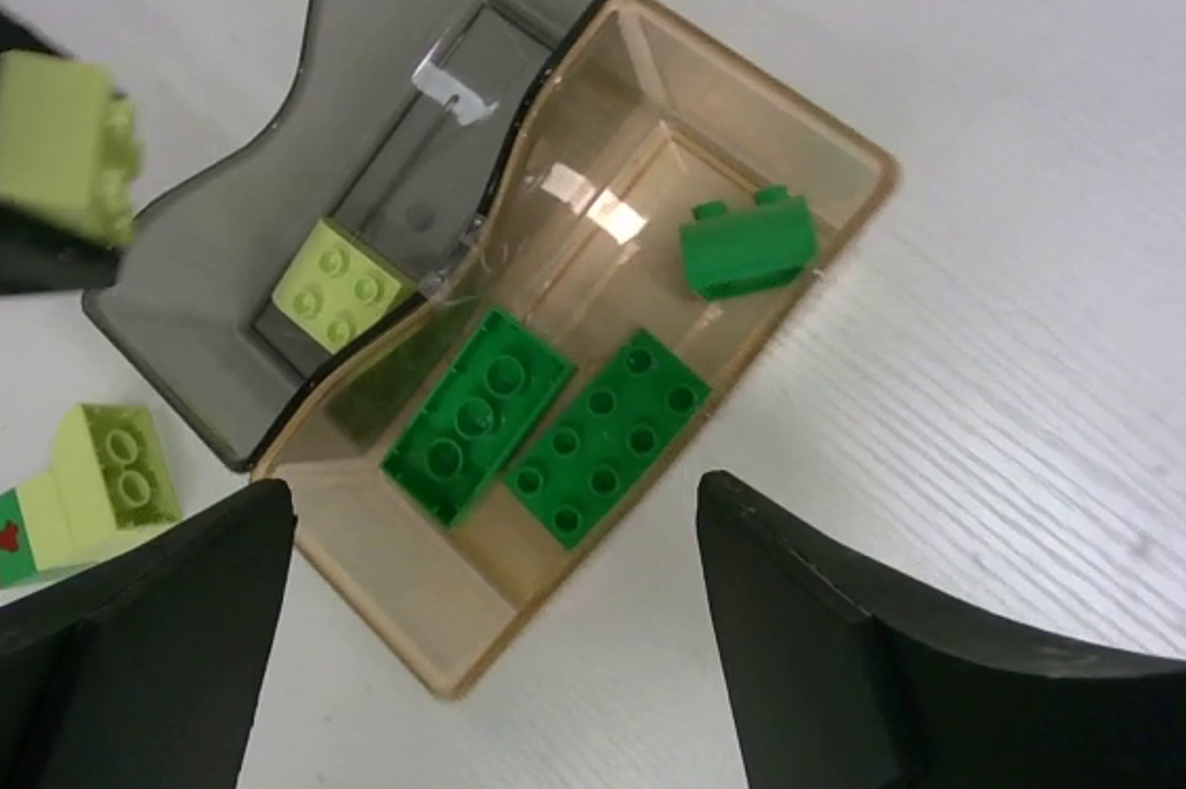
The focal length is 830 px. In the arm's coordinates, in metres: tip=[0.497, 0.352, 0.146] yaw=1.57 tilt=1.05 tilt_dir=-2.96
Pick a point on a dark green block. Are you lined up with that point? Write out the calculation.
Dark green block: pixel (641, 399)
Where the gripper would land, going straight down: (606, 499)
Offset right in the image ≈ 0.011 m
Offset up in the image ≈ 0.028 m
Image right, in the arm's axes = (cos(yaw), sin(yaw)) = (cos(1.57), sin(1.57)) = (0.001, 1.000)
Image up, in the arm's axes = (-sin(yaw), cos(yaw)) = (-1.000, 0.001)
Move = offset right · image right + offset up · image up = 0.011 · (0.001, 1.000) + 0.028 · (-1.000, 0.001) = (-0.028, 0.011) m
Target = tip + move = (0.497, 0.352) + (-0.028, 0.011) = (0.469, 0.363) m
Length of the move = √((-0.028)² + 0.011²) = 0.030 m
Lined up (within 0.02 m)? 0.030 ≥ 0.02, so no
